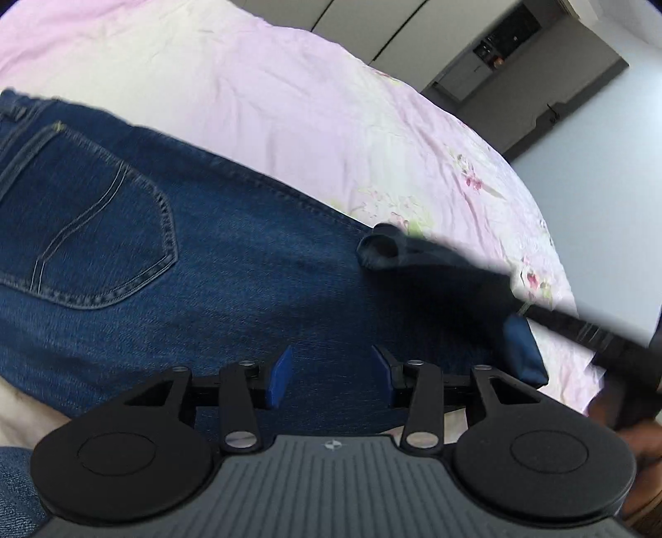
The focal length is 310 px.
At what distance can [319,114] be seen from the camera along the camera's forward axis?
1.325ft

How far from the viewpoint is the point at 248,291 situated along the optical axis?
0.722ft

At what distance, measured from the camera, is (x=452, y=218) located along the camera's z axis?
0.486 metres

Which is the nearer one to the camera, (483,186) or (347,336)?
(347,336)

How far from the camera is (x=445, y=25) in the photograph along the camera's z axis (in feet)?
4.199

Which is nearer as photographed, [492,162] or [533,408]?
[533,408]

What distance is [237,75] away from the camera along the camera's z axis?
1.139 feet

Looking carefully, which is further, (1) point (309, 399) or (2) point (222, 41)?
(2) point (222, 41)

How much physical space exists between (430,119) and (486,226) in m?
0.302

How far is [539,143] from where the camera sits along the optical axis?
2019 mm

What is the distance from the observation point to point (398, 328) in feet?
0.942

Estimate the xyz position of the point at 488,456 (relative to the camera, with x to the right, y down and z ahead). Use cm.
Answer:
(3.2, 3.7, 5.2)

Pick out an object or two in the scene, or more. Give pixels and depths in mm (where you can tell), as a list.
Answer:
- pink floral bedspread (331, 124): 406 mm
- blurred leg hem (385, 253)
- back pocket (95, 232): 155 mm

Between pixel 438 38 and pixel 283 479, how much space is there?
209.6cm

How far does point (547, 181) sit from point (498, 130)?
0.645 meters

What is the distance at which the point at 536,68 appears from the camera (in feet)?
5.984

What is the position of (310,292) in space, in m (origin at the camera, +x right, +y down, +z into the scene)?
(-0.023, 0.011, 0.252)

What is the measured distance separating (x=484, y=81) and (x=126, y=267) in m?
3.249
